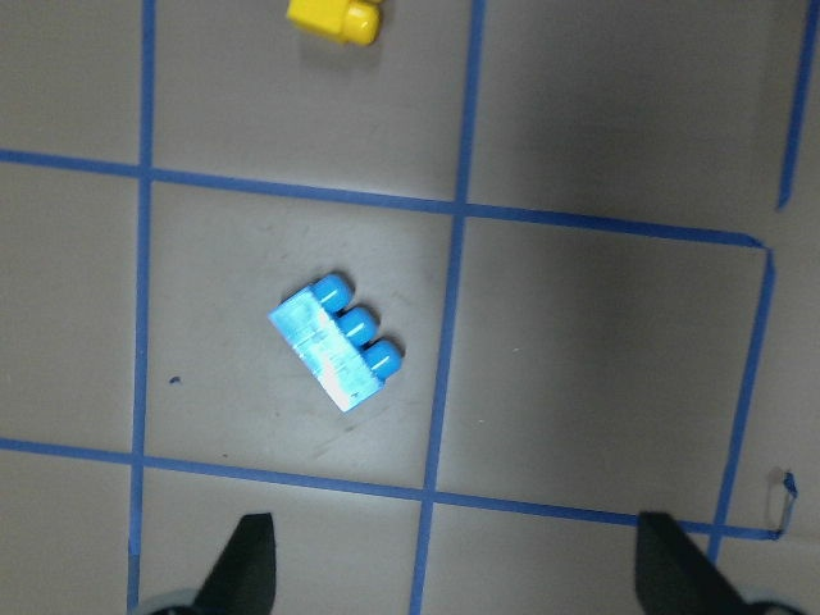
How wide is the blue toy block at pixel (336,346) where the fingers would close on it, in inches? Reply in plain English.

The breadth of the blue toy block at pixel (336,346) is about 2.3 in.

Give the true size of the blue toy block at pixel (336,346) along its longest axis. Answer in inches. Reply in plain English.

Based on the photo, the length of the blue toy block at pixel (336,346) is estimated at 3.7 in.

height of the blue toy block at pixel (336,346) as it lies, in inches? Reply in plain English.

As it sits, the blue toy block at pixel (336,346) is 1.1 in tall.

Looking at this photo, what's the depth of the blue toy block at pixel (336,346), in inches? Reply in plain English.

The blue toy block at pixel (336,346) appears at a camera distance of 17.0 in.

